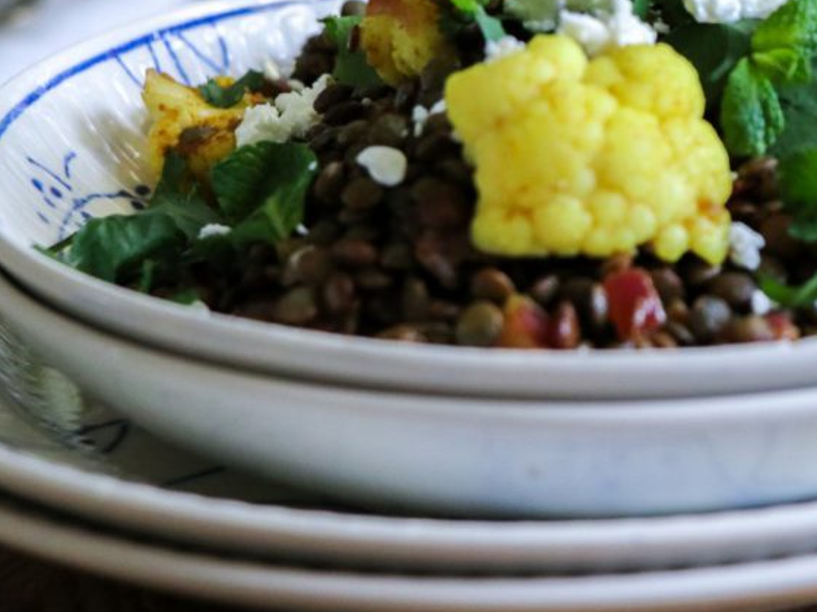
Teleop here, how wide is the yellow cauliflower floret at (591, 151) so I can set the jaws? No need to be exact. 2 inches.
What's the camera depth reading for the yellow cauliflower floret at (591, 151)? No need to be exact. 16 inches.
